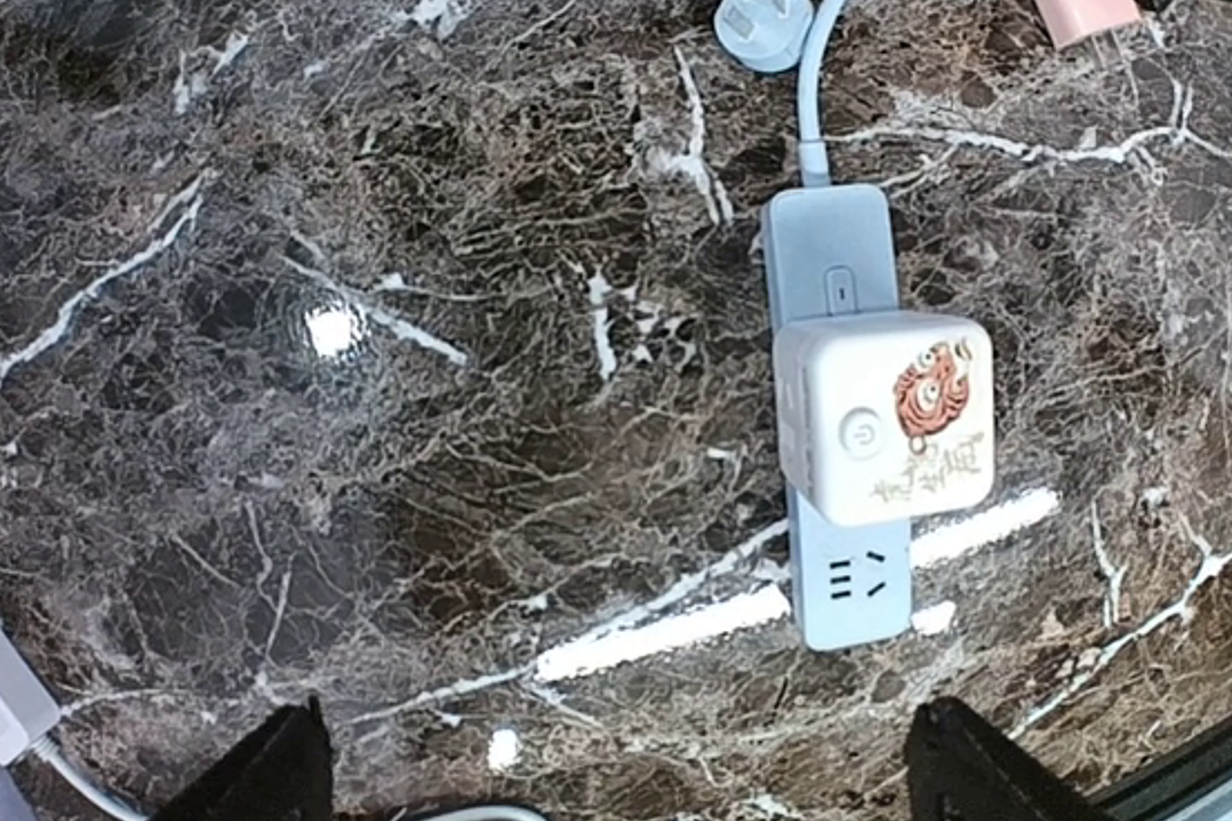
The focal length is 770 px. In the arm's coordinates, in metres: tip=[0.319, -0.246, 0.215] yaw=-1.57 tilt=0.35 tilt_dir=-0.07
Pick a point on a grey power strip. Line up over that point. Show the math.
Grey power strip: at (831, 255)
Where the gripper would land: (610, 455)
Gap right in the picture ~ 0.078 m
Gap up in the picture ~ 0.073 m
Picture right, in the arm's axes = (cos(yaw), sin(yaw)) = (cos(-1.57), sin(-1.57)) = (0.001, -1.000)
Picture up, in the arm's axes = (-sin(yaw), cos(yaw)) = (1.000, 0.001)
Move = gap right * picture right + gap up * picture up = 0.078 * (0.001, -1.000) + 0.073 * (1.000, 0.001) = (0.073, -0.078) m
Target = tip + move = (0.319, -0.246) + (0.073, -0.078) = (0.392, -0.324) m
Distance to move = sqrt(0.073**2 + (-0.078)**2) = 0.107 m
Already lined up (within 0.02 m)? 0.107 >= 0.02, so no
